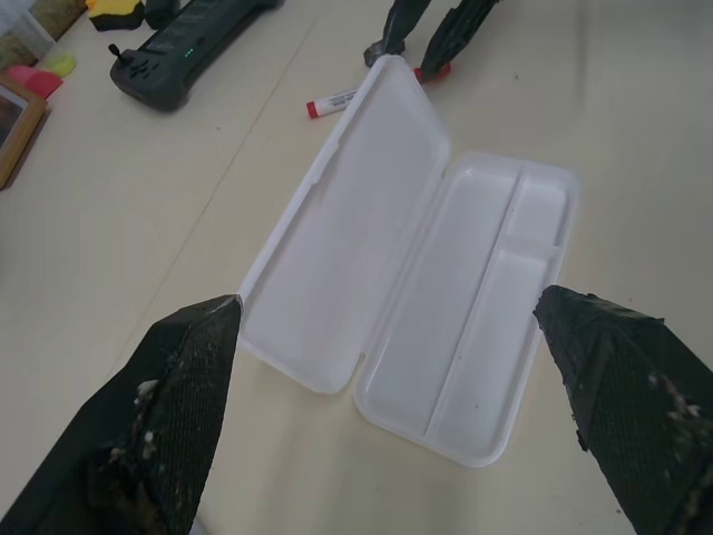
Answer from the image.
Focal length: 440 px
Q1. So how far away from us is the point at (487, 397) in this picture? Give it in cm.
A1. 24.8 centimetres

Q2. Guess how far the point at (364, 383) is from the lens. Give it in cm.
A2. 26.8 centimetres

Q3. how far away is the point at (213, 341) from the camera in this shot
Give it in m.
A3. 0.083 metres

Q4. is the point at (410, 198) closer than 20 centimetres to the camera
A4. no

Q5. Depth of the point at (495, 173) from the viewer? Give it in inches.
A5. 12.6 inches

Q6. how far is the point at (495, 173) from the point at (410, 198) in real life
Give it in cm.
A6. 6.8 centimetres

